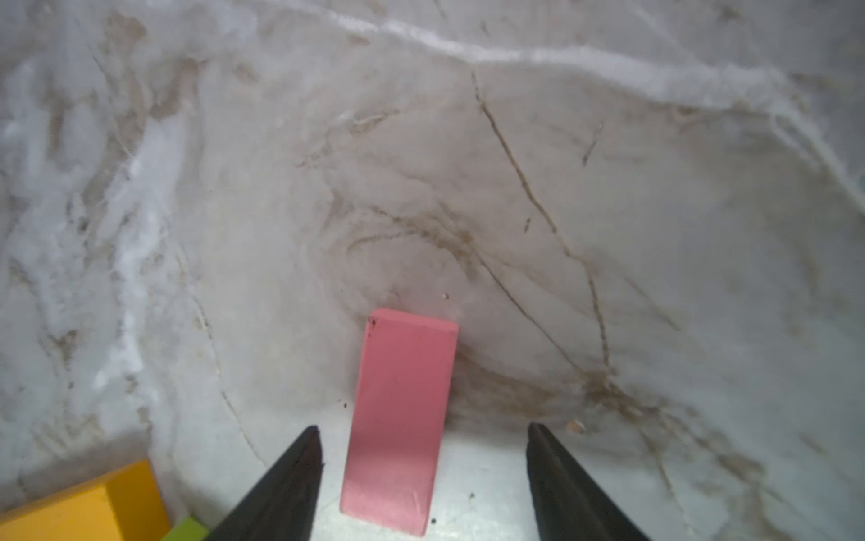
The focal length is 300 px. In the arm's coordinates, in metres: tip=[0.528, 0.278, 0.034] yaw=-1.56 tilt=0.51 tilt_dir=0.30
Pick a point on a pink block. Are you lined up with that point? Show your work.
Pink block: at (397, 421)
Spot straight below the gripper: (428, 442)
Error right in the image: about -0.009 m
Error up in the image: about 0.007 m
Image right, in the arm's axes = (cos(yaw), sin(yaw)) = (cos(-1.56), sin(-1.56)) = (0.011, -1.000)
Image up, in the arm's axes = (-sin(yaw), cos(yaw)) = (1.000, 0.011)
Move = error right * image right + error up * image up = -0.009 * (0.011, -1.000) + 0.007 * (1.000, 0.011) = (0.007, 0.009) m
Goal = tip + move = (0.528, 0.278) + (0.007, 0.009) = (0.535, 0.287) m
Length of the move = sqrt(0.007^2 + 0.009^2) = 0.011 m
Lined up (within 0.02 m)? 0.011 < 0.02, so yes
